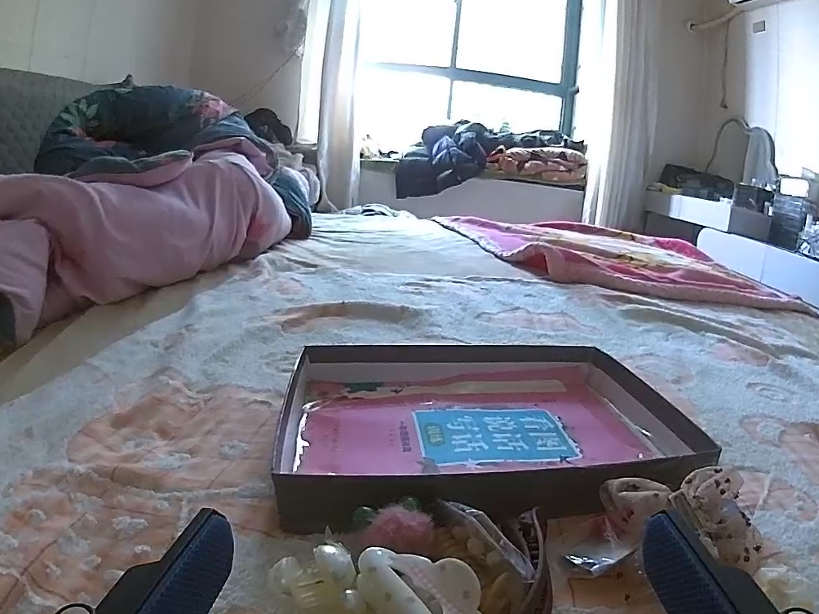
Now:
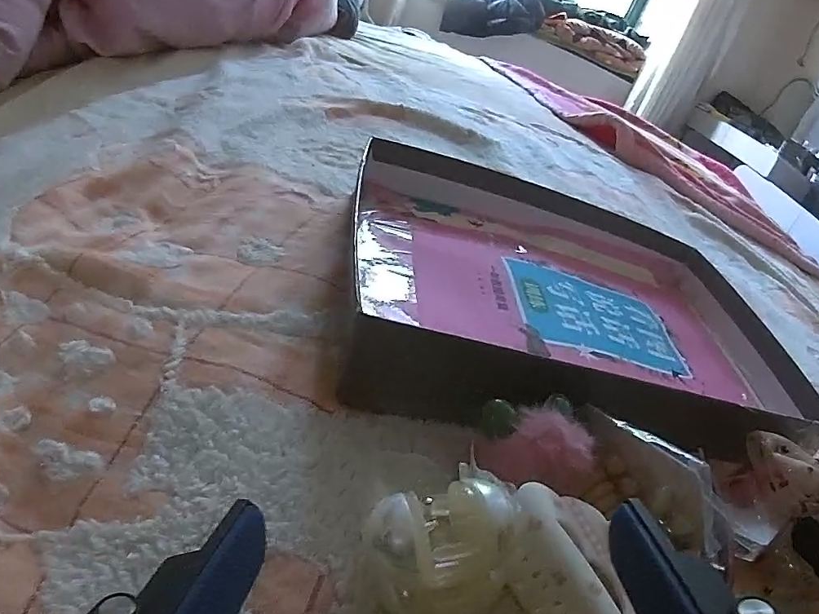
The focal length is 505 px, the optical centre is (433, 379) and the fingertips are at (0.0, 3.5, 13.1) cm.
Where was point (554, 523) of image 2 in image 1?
[386, 567]
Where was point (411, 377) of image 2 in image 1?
[324, 508]
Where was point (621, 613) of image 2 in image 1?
out of view
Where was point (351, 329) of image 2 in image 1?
[273, 486]
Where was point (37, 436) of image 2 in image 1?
[105, 569]
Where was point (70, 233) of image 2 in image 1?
[107, 454]
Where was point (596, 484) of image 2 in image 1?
[444, 547]
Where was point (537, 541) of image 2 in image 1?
[374, 578]
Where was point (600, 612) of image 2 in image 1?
[413, 613]
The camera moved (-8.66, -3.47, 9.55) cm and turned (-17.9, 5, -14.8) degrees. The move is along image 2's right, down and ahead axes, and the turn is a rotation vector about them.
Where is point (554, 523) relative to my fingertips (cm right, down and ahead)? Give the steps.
In image 1: (386, 567)
Lens distortion: small
Corrected for the turn = (386, 567) rotated by (17.9, -5, 14.8) degrees = (320, 382)
Disparity in x = 320 - 554 = -234 px
Pixels from centre = 320 - 433 = -113 px
Depth = (focal length * move right - pixels from centre * move ahead) / disparity = (505 * (-8.66) - (-113) * 9.55) / (-234) = (-4373.3 - (-1079.15)) / (-234) = -3294.15 / (-234) = 14.1 cm
Right of the camera ≈ 3.5 cm
Down from the camera ≈ 4.2 cm
From the fingertips = (right, down, depth) - fingertips = (3.5, 4.2, 14.1) - (0.0, 3.5, 13.1) = (3.5, 0.7, 1.0) cm
Would the fingertips close on that exact spot? maybe
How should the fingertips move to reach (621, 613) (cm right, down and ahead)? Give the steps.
In image 1: out of view, so can't triangulate
Depth ≈ 12.5 cm
Right of the camera ≈ 5.3 cm
Down from the camera ≈ 6.7 cm
From the fingertips = (right, down, depth) - fingertips = (5.3, 6.7, 12.5) - (0.0, 3.5, 13.1) = (5.3, 3.2, -0.6) cm
Would the fingertips close on that exact spot? no
